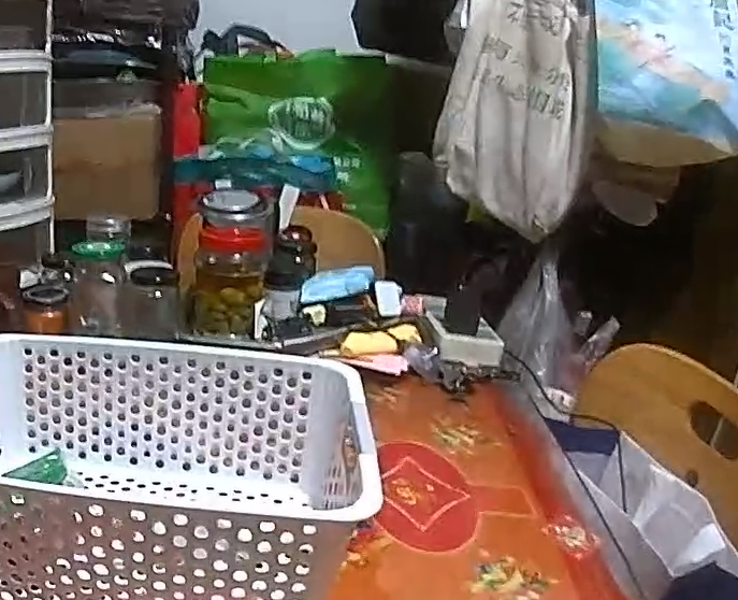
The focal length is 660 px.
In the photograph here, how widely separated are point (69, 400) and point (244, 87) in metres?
0.95

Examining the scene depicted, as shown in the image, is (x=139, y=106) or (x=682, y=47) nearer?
(x=682, y=47)

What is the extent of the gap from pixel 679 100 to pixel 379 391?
2.014ft

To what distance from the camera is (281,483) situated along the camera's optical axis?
0.54 meters

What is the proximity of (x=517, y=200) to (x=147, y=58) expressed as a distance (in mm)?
706

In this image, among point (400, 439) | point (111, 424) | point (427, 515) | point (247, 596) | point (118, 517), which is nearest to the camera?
point (118, 517)

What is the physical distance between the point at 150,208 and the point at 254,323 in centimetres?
51.9

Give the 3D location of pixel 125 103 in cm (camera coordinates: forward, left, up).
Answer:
(112.6, 42.2, 37.6)

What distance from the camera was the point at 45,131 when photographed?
2.562ft

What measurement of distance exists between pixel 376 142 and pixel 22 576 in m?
1.15

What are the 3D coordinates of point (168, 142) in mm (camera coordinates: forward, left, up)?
(1229, 373, 317)

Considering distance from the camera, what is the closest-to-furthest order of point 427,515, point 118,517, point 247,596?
point 118,517 → point 247,596 → point 427,515

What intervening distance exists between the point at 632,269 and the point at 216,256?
80.9 centimetres

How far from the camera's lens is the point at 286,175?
50.15 inches

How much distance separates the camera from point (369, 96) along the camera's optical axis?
130.8cm

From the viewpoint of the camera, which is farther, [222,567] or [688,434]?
[688,434]

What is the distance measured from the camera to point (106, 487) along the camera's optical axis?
49.3cm

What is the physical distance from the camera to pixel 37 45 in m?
0.74

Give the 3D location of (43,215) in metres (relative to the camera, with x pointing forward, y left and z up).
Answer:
(0.800, 0.422, 0.126)

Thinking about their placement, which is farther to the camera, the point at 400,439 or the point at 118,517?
the point at 400,439

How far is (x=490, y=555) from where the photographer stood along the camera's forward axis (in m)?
0.52

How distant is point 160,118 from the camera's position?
1.19m

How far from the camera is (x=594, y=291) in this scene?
3.753ft
